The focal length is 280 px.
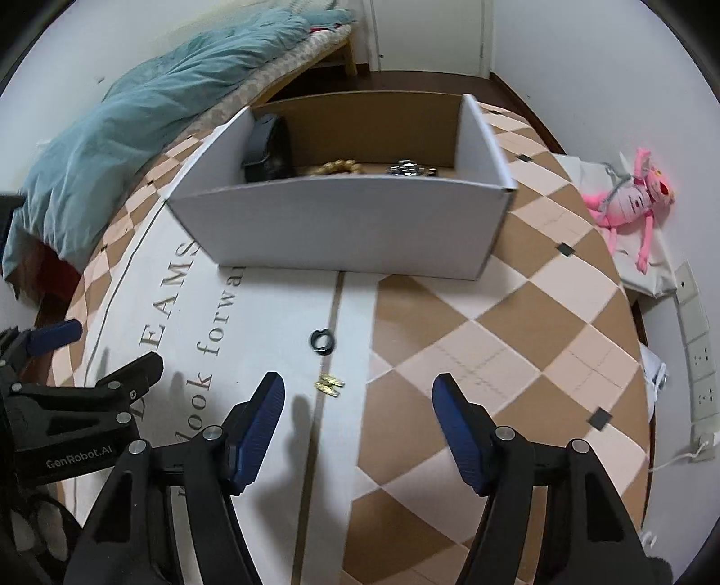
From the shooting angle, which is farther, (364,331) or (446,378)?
(364,331)

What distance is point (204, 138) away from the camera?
1.044ft

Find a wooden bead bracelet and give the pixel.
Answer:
(338,167)

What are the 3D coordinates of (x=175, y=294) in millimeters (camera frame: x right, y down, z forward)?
(-139, -8, 179)

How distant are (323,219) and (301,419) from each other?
0.100 m

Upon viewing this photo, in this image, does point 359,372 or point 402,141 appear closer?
point 359,372

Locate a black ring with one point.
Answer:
[322,340]

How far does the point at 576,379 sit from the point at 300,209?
17.5 cm

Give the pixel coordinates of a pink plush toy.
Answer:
(630, 198)

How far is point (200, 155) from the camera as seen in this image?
139 mm

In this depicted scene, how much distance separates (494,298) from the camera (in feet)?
0.489

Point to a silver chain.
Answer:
(412, 169)

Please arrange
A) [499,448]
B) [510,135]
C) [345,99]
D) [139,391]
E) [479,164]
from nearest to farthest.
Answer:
[499,448]
[139,391]
[479,164]
[345,99]
[510,135]

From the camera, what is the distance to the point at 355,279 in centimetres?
16.5

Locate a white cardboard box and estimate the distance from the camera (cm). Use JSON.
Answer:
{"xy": [342, 225], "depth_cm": 13.1}

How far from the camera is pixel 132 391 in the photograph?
101mm

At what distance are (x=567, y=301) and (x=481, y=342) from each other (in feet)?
0.233

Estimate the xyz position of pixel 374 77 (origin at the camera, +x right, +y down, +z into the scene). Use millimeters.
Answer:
(116, -1642, 1488)

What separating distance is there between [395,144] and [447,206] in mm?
124

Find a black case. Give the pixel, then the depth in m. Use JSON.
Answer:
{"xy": [266, 149], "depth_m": 0.167}

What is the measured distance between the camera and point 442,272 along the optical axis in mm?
153

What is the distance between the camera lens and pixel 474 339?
13.9cm

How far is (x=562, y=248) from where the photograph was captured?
0.520ft
